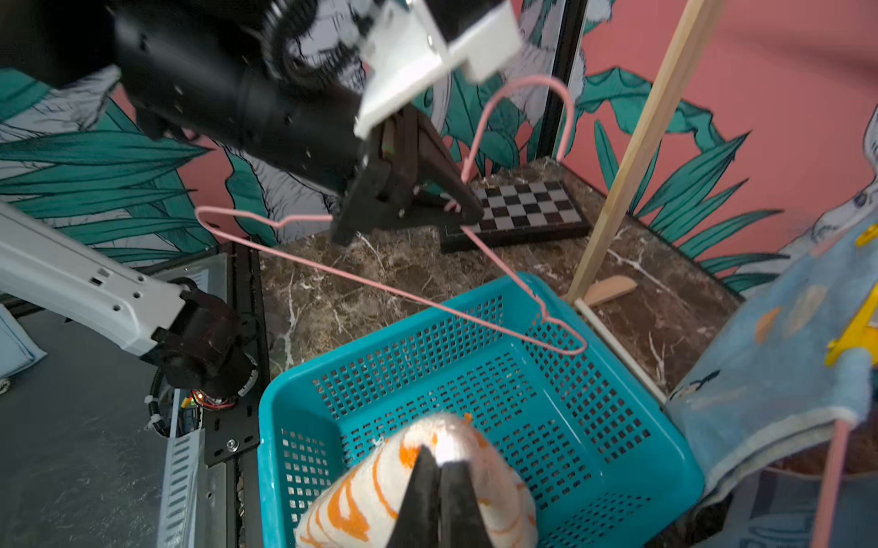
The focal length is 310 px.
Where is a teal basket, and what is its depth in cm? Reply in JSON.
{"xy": [568, 415], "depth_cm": 37.3}
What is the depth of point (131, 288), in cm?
29.8
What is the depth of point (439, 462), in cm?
8.3
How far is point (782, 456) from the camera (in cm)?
18.6
